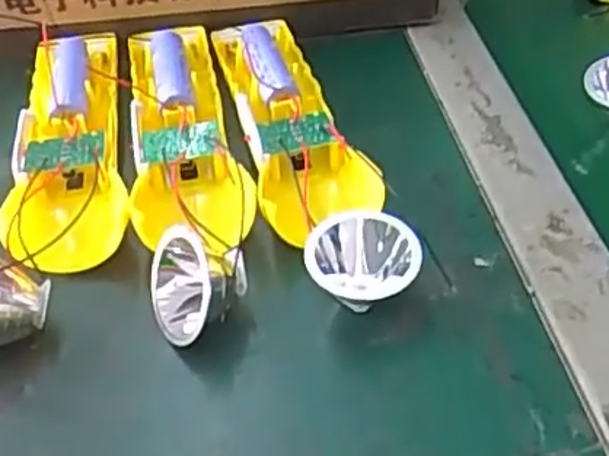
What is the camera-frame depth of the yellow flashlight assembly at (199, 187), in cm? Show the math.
Opposite edges: (185, 26), (189, 347)
Physical size parallel to the image plane: about 14.9 cm
Size in the image = sqrt((189 - 185)^2 + (347 - 26)^2) = 321 px
Focal length: about 820 px
Distance from the camera = focal length * physical size / size in the image = 820 * 14.9 / 321 = 38.1 cm
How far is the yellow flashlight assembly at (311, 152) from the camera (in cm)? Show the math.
Opposite edges: (218, 29), (388, 298)
Physical size parallel to the image plane: about 15.0 cm
Size in the image = sqrt((388 - 218)^2 + (298 - 29)^2) = 318 px
Distance from the camera = focal length * physical size / size in the image = 820 * 15.0 / 318 = 38.7 cm
